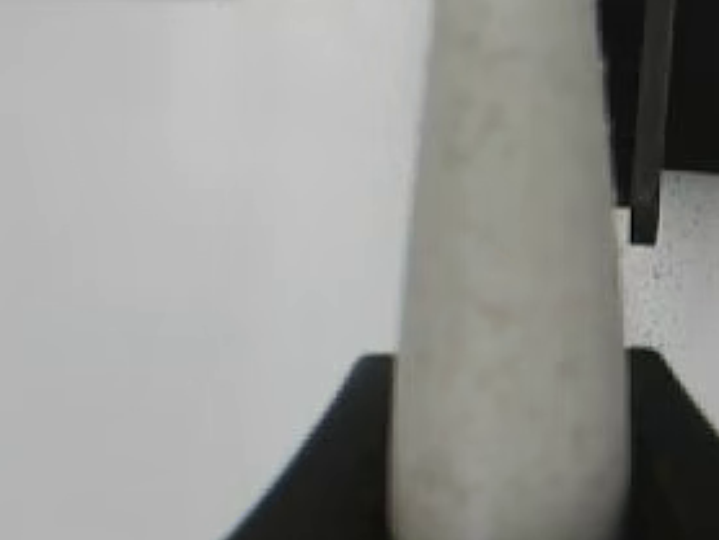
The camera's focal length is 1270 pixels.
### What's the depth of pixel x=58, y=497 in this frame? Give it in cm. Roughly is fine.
39 cm.

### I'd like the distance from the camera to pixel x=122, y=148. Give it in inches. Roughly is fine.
14 in.

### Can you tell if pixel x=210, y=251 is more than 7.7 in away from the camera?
Yes.

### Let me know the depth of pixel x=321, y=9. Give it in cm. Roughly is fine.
34 cm.

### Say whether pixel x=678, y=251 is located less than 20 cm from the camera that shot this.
No.

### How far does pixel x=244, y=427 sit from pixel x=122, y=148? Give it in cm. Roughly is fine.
9 cm.

